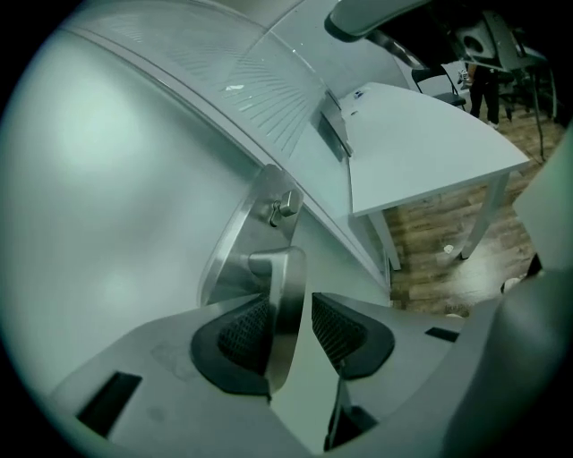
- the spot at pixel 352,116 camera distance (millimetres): 803
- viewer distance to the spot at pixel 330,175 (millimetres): 439
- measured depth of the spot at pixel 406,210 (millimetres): 902
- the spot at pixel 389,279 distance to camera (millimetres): 758
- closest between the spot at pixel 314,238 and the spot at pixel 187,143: spot at pixel 187,143
